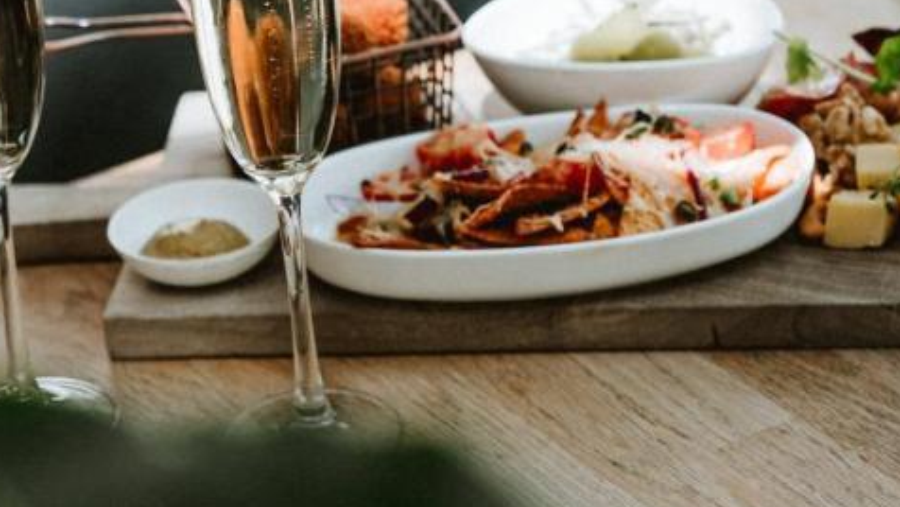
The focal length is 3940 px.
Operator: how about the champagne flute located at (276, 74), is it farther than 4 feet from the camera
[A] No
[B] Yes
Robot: B
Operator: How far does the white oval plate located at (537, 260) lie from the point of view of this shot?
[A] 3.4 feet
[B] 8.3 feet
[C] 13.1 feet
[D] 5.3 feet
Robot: D
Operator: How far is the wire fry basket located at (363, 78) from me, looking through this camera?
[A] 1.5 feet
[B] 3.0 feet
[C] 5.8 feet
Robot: C
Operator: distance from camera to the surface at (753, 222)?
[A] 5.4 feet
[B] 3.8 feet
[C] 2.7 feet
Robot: A
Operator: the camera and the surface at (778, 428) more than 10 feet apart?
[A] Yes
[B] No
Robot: B
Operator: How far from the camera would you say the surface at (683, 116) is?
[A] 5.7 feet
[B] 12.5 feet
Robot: A
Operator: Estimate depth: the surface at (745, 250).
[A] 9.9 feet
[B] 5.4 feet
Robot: B
